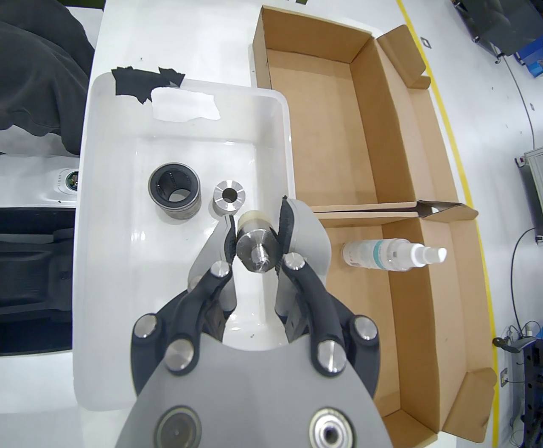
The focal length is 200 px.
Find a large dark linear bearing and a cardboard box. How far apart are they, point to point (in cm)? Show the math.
Large dark linear bearing: at (172, 181), depth ~ 24.1 cm
Cardboard box: at (372, 168), depth ~ 36.9 cm
Offset in the image plane ~ 31.2 cm
Depth offset = 36.9 - 24.1 = 12.8 cm
Straight-line distance = sqrt(offset in the image plane**2 + depth offset**2) = sqrt(31.2**2 + 12.8**2) = 33.7 cm
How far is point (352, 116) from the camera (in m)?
0.381
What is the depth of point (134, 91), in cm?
20.4
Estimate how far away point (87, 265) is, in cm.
16.3
